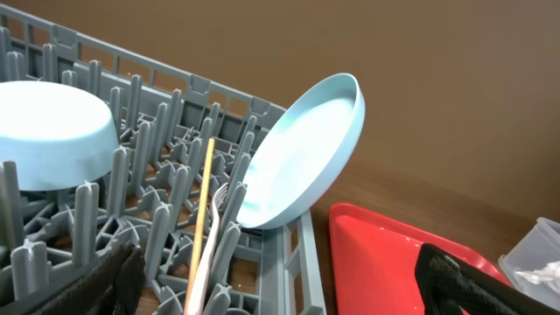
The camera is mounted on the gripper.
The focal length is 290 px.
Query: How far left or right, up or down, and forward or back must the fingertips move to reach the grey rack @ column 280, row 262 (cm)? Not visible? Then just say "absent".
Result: 0.0 cm to the right, then 11.3 cm down, then 10.7 cm forward
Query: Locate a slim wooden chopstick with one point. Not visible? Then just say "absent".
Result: column 203, row 210
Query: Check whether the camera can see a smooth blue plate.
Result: yes
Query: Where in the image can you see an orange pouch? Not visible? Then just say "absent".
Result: absent
